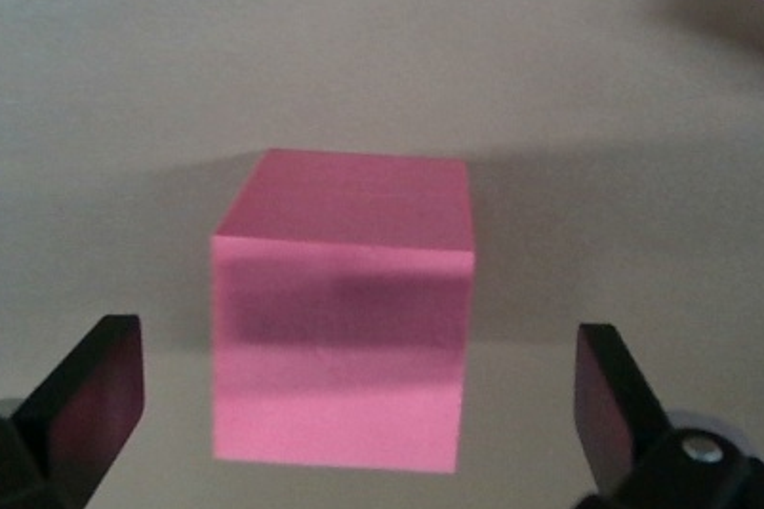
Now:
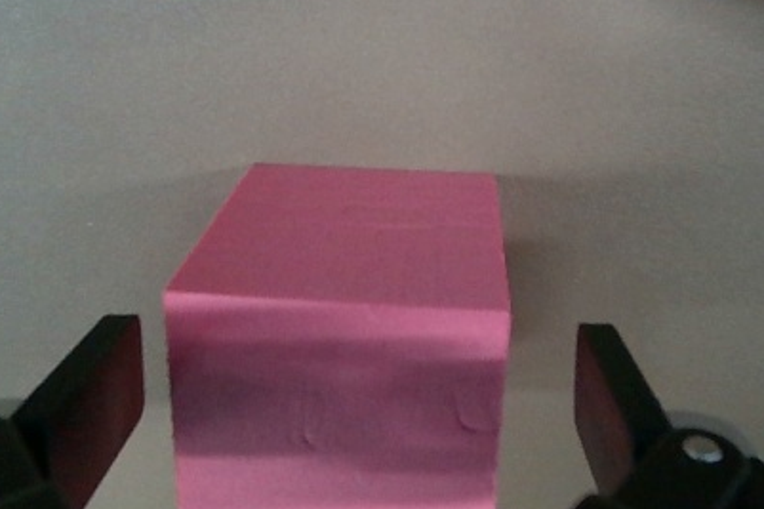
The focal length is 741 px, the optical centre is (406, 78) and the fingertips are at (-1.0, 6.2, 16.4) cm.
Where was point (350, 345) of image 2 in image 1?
[354, 277]
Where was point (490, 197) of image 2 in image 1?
[461, 176]
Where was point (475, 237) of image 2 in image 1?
[449, 203]
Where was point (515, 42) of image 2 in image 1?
[483, 54]
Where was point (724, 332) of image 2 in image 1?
[649, 293]
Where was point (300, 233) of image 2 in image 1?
[312, 199]
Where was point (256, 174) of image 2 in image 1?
[272, 156]
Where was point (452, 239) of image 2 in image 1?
[432, 204]
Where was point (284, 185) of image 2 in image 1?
[296, 165]
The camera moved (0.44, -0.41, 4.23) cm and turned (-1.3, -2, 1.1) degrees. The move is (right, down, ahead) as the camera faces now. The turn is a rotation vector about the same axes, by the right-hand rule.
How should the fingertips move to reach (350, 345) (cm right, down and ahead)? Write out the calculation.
Same point in image 1: (354, 277)
Lens distortion: small
With the camera's turn undone = (354, 277) rotated by (1.3, 2, -1.1) degrees = (384, 259)
Parallax in y = 259 − 345 = -86 px
Pixels from centre = 259 − 78 = 181 px
Depth = (focal length × move down − pixels from centre × move ahead) ÷ parallax = (741 × (-0.41) − 181 × 4.23) ÷ (-86) = (-303.81 − 765.63) ÷ (-86) = -1069.44 ÷ (-86) = 12.4 cm
Right of the camera = (x − centre x) × depth ÷ focal length = (350 − 406) × 12.4 ÷ 741 = -0.9 cm
Down from the camera = (y − centre y) × depth ÷ focal length = (345 − 78) × 12.4 ÷ 741 = 4.5 cm
From the fingertips = (right, down, depth) − fingertips = (-0.9, 4.5, 12.4) − (-1.0, 6.2, 16.4) = (0.1, -1.7, -4.0) cm
If I closed now, would that point be between the fingertips? no
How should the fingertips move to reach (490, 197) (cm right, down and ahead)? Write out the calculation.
Same point in image 1: (461, 176)
Lens distortion: small
With the camera's turn undone = (461, 176) rotated by (1.3, 2, -1.1) degrees = (489, 158)
Parallax in y = 158 − 197 = -39 px
Pixels from centre = 158 − 78 = 80 px
Depth = (focal length × move down − pixels from centre × move ahead) ÷ parallax = (741 × (-0.41) − 80 × 4.23) ÷ (-39) = (-303.81 − 338.4) ÷ (-39) = -642.21 ÷ (-39) = 16.5 cm
Right of the camera = (x − centre x) × depth ÷ focal length = (490 − 406) × 16.5 ÷ 741 = 1.9 cm
Down from the camera = (y − centre y) × depth ÷ focal length = (197 − 78) × 16.5 ÷ 741 = 2.6 cm
From the fingertips = (right, down, depth) − fingertips = (1.9, 2.6, 16.5) − (-1.0, 6.2, 16.4) = (2.9, -3.6, 0.1) cm
If I closed now, would that point be between the fingertips? no
